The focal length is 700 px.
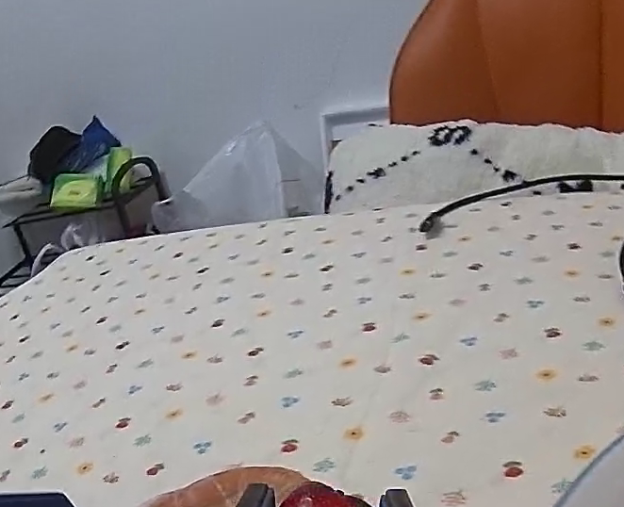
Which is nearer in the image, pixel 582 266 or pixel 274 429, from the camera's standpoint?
pixel 274 429

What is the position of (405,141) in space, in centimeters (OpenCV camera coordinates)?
(10.6, -12.8, 79.4)

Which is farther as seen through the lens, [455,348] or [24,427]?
[24,427]

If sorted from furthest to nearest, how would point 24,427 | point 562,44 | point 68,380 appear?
point 562,44, point 68,380, point 24,427

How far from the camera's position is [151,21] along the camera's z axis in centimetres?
177.9

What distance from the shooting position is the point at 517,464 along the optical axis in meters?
0.23

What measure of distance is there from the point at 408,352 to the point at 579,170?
0.45m

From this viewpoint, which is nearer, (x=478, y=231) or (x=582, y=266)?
(x=582, y=266)

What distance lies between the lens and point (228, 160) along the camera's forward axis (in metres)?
1.62

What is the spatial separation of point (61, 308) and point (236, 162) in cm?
118.4

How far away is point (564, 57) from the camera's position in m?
0.77

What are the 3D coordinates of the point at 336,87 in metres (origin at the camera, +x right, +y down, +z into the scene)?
(0.060, -0.414, 1.720)

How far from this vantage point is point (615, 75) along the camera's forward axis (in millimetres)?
739

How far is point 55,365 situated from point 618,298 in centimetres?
30.5

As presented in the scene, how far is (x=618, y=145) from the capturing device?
2.174ft

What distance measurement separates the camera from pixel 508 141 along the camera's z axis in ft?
2.39

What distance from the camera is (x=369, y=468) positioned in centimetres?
24.6

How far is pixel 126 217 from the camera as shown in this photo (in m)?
1.81

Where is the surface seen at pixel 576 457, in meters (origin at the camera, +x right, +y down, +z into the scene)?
(0.091, 0.069, 0.224)

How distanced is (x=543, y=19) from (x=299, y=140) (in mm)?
1071

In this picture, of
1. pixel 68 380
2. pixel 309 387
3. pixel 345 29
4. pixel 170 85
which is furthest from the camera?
pixel 170 85

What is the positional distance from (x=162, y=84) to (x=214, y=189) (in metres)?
0.42

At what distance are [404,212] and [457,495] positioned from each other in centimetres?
26.8
